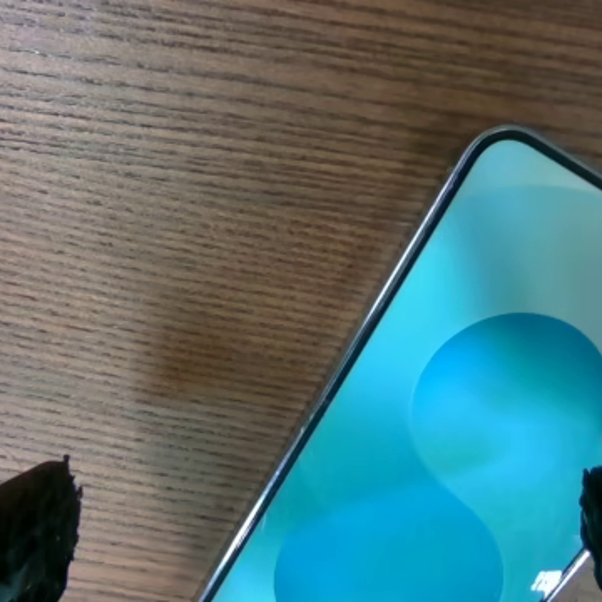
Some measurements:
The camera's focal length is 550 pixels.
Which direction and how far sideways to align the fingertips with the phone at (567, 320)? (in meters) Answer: Roughly 0.048 meters to the right for the phone at (567, 320).
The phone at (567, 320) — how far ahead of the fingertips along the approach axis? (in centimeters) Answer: Approx. 3.0 centimeters.
